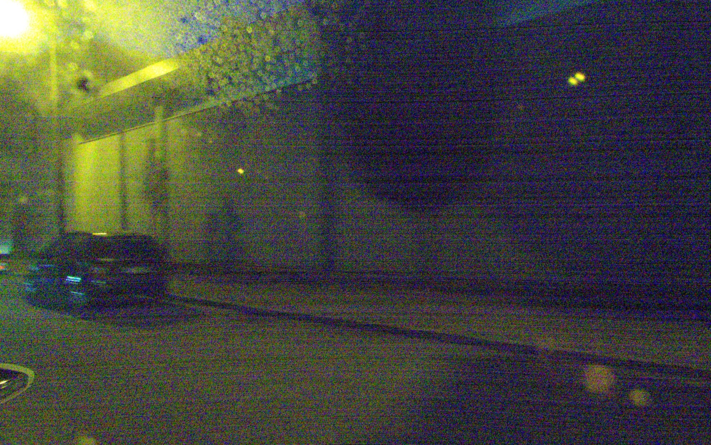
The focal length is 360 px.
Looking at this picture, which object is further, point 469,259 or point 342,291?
point 469,259

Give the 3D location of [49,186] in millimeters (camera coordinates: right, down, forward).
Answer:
(-18229, -2445, 21655)

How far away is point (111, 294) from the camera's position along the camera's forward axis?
7.03 m

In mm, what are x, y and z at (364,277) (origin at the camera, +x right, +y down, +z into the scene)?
(244, 1271, 9996)

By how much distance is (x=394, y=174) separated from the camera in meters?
7.21

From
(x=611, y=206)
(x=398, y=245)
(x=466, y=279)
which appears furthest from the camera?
(x=398, y=245)

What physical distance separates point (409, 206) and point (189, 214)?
34.1 feet

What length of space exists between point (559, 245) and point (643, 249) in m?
1.47

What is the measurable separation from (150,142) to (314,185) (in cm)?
685

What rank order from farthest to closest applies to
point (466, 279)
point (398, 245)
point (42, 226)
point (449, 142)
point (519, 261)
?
point (42, 226)
point (398, 245)
point (466, 279)
point (519, 261)
point (449, 142)

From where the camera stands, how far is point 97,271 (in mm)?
6934

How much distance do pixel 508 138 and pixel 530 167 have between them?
0.81m

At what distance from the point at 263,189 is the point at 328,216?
2919mm

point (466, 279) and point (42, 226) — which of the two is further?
point (42, 226)

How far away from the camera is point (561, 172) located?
8006 mm

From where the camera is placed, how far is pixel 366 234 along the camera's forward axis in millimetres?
10556

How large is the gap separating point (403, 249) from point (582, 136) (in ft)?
15.9

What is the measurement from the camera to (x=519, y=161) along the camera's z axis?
8.43 metres

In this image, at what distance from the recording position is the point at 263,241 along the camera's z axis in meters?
12.7

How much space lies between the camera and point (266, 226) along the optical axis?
41.3 ft

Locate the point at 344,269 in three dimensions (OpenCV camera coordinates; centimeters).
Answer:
(-35, 117, 1090)

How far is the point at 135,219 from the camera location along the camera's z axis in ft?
55.4

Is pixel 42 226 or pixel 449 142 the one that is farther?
pixel 42 226
